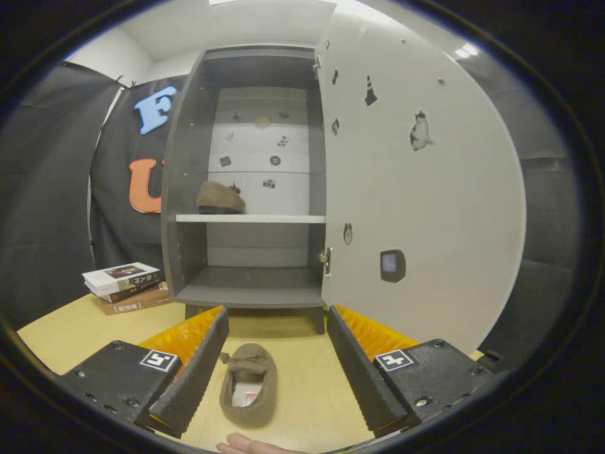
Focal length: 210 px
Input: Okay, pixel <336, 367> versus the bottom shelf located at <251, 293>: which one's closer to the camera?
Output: It looks like pixel <336, 367> is nearer.
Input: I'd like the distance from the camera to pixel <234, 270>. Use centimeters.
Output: It's about 26.4 centimeters away.
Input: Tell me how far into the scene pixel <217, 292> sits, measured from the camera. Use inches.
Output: I'd say 7.2 inches.
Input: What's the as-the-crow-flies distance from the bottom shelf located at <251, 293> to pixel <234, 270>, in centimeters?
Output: It's about 8.4 centimeters.
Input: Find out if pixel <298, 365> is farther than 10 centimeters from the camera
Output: yes
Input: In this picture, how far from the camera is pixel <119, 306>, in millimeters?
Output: 165 millimeters from the camera.
